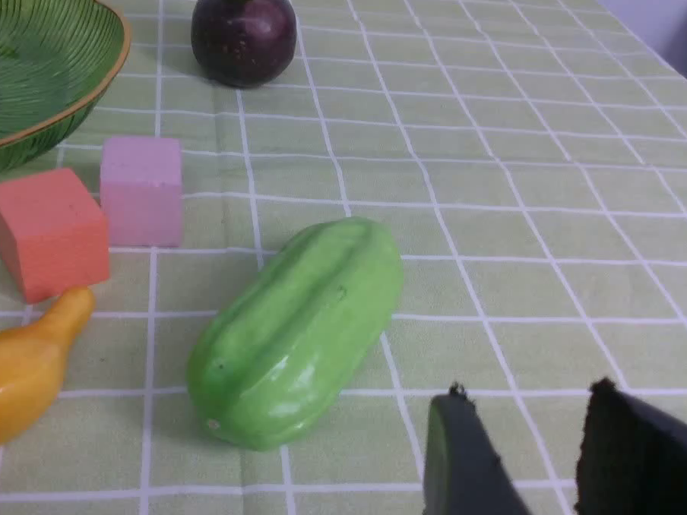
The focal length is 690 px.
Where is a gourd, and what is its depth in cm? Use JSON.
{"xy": [296, 335], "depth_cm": 22.4}
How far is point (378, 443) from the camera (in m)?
0.253
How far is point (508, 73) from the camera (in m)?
0.483
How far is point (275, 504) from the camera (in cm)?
23.1
